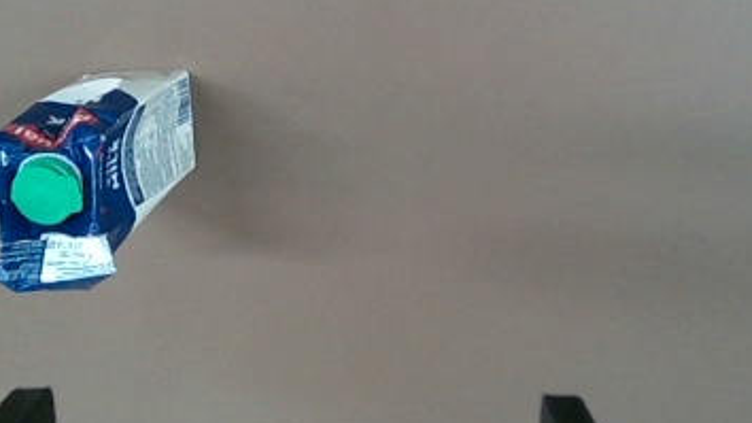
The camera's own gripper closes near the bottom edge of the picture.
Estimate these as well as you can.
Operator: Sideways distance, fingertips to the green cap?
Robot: 13.5 cm to the left
